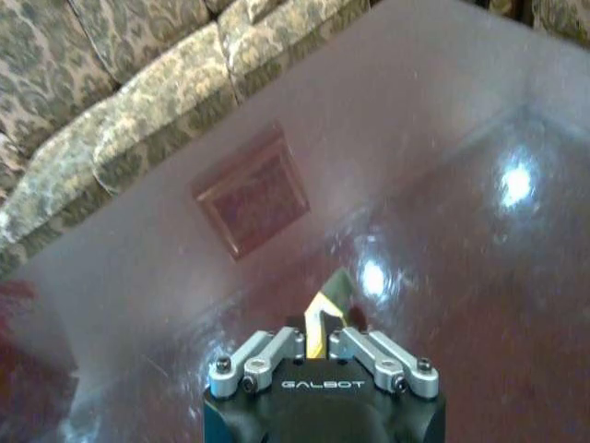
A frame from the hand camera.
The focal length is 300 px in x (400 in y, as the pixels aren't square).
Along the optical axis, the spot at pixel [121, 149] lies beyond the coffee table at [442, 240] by 27.1 inches.
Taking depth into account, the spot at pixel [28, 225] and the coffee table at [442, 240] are 53.8 inches apart.
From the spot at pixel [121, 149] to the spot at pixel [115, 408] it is 32.7 inches.
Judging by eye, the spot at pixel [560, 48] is 17.7 inches from the camera.
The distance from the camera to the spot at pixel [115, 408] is 16.6 inches.
